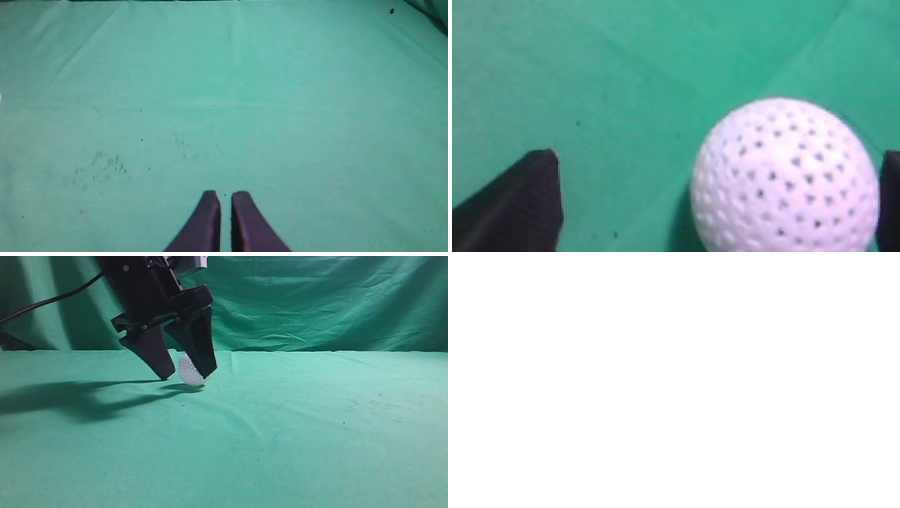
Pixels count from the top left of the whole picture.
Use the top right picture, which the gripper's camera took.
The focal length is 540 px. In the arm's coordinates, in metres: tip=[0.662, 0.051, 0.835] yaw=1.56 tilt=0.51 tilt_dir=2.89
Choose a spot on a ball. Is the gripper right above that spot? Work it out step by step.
Ball: pixel (787, 196)
Spot straight below the gripper: (723, 192)
Offset right in the image ≈ 0.009 m
Offset up in the image ≈ 0.002 m
Image right, in the arm's axes = (cos(yaw), sin(yaw)) = (cos(1.56), sin(1.56)) = (0.011, 1.000)
Image up, in the arm's axes = (-sin(yaw), cos(yaw)) = (-1.000, 0.011)
Move = offset right * image right + offset up * image up = 0.009 * (0.011, 1.000) + 0.002 * (-1.000, 0.011) = (-0.002, 0.009) m
Target = tip + move = (0.662, 0.051) + (-0.002, 0.009) = (0.660, 0.060) m
Distance to move = sqrt((-0.002)^2 + 0.009^2) = 0.009 m
Lined up (within 0.02 m)? 0.009 < 0.02, so yes
